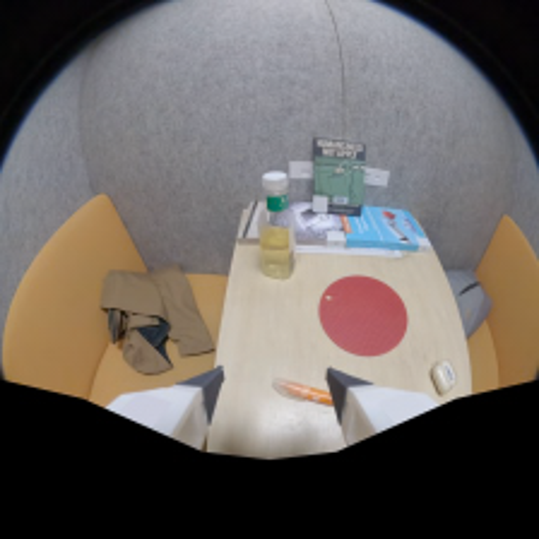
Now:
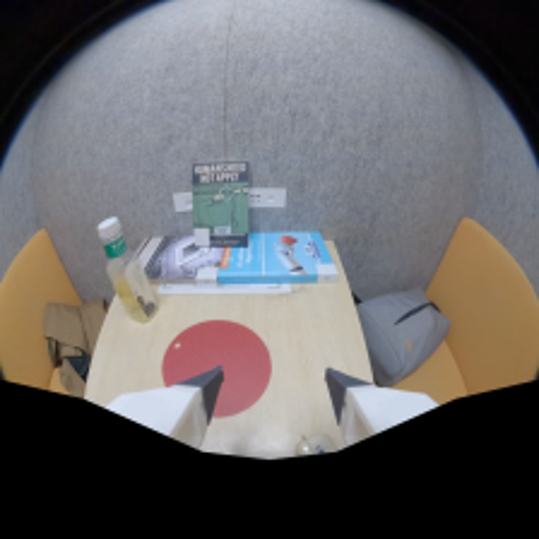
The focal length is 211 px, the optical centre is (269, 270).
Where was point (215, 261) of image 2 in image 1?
[338, 226]
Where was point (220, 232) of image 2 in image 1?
[338, 201]
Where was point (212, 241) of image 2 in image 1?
[330, 209]
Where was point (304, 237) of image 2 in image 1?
[399, 213]
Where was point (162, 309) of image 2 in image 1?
[299, 266]
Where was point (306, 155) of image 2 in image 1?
[406, 146]
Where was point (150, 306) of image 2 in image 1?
[293, 263]
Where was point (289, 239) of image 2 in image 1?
[390, 214]
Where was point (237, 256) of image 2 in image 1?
[355, 223]
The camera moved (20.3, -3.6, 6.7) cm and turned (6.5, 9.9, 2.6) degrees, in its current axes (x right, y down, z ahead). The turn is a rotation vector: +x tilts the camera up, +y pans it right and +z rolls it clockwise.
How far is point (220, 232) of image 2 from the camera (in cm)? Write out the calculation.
Same point in image 1: (338, 201)
Lens distortion: too large to triangulate
Estimated depth ~ 49.8 cm
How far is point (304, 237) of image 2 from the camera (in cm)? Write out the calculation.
Same point in image 1: (399, 213)
Lens distortion: too large to triangulate
Estimated depth ~ 55.8 cm
